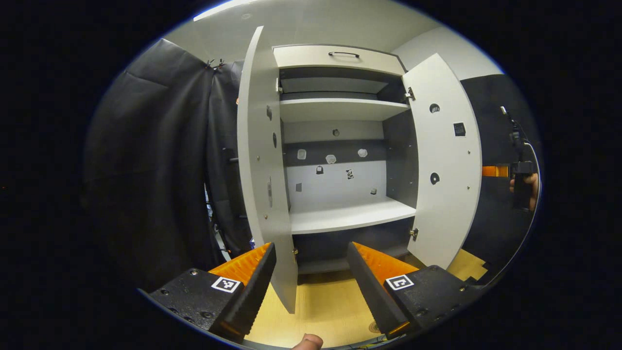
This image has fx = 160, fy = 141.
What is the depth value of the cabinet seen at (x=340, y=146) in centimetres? About 69.7 cm.
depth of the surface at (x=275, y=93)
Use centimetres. About 33.4 cm.
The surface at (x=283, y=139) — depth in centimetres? About 62.0 cm.
